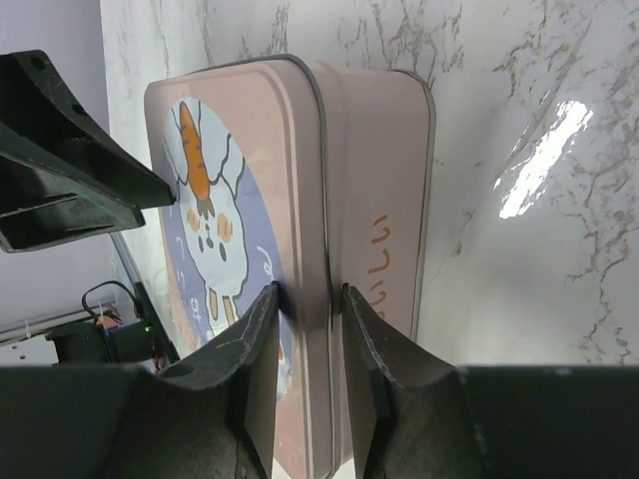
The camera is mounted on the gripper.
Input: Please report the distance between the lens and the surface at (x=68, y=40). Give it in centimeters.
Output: 56.8 cm or so.
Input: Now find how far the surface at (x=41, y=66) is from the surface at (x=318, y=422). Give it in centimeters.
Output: About 25.6 cm, straight-line.
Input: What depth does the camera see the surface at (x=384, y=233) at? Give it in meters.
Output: About 0.150 m from the camera.
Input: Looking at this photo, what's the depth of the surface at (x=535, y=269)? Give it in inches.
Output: I'd estimate 5.3 in.
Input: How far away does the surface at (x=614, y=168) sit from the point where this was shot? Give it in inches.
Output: Maybe 4.3 in.
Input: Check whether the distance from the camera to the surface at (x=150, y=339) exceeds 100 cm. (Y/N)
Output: N.
